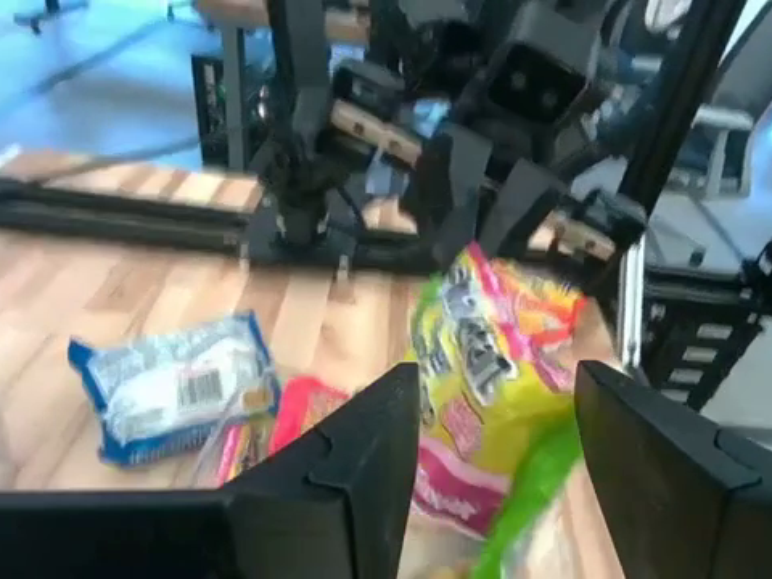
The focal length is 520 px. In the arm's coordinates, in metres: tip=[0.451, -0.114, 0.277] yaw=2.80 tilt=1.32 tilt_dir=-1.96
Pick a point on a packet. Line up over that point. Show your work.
Packet: at (480, 362)
Where the gripper would land: (480, 470)
Error right in the picture ≈ -0.002 m
Error up in the picture ≈ 0.024 m
Picture right, in the arm's axes = (cos(yaw), sin(yaw)) = (cos(2.80), sin(2.80)) = (-0.942, 0.335)
Picture up, in the arm's axes = (-sin(yaw), cos(yaw)) = (-0.335, -0.942)
Move = error right × picture right + error up × picture up = -0.002 × (-0.942, 0.335) + 0.024 × (-0.335, -0.942) = (-0.006, -0.023) m
New position = tip + move = (0.451, -0.114) + (-0.006, -0.023) = (0.445, -0.137) m
Length of the move = √((-0.006)² + (-0.023)²) = 0.024 m
Lined up to begin with (within 0.02 m)? 0.024 ≥ 0.02, so no
